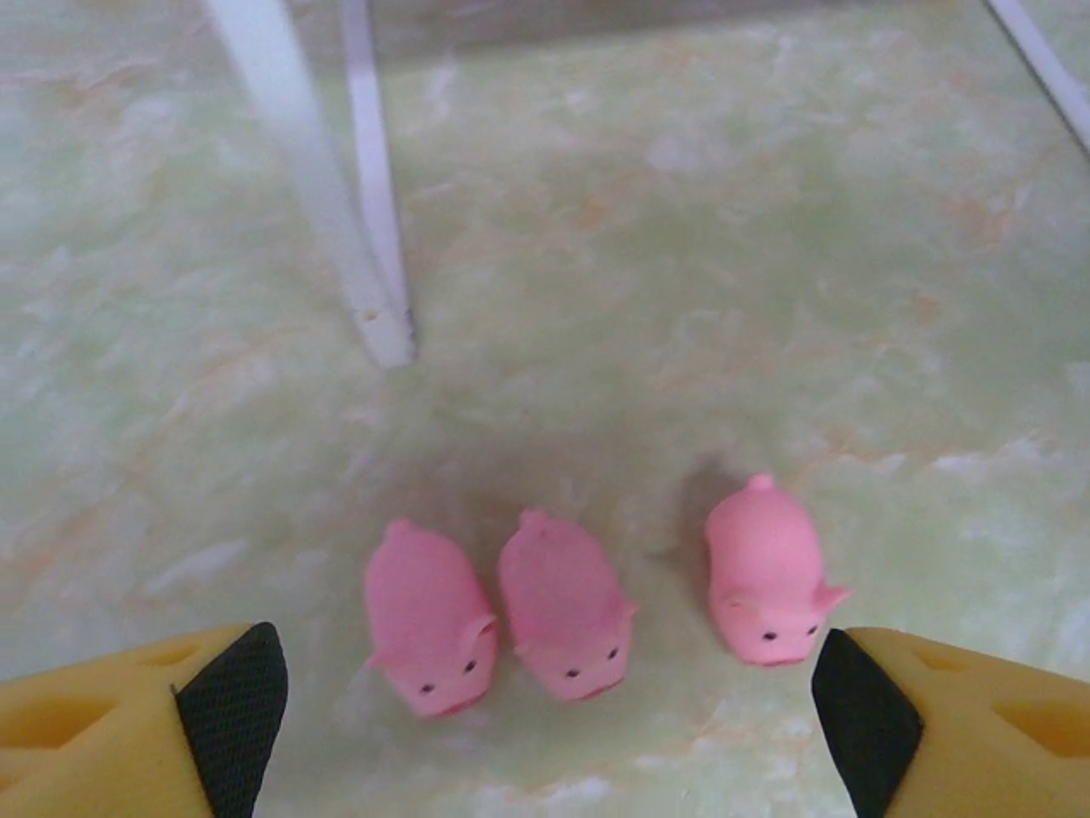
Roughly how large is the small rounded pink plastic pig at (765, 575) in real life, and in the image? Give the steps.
Physical size ≈ 4.4 cm
Edges: (724, 501), (808, 653)
Apparent size = sqrt((808 - 724)^2 + (653 - 501)^2) = 174 px
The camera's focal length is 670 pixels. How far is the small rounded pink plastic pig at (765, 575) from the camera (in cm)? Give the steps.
Distance = focal length * physical size / apparent size = 670 * 4.4 / 174 = 16.9 cm
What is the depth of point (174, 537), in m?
0.198
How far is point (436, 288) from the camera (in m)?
0.234
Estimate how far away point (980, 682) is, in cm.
7.2
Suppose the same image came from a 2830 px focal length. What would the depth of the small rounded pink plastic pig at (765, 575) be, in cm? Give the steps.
Distance = focal length * physical size / apparent size = 2830 * 4.4 / 174 = 71.6 cm
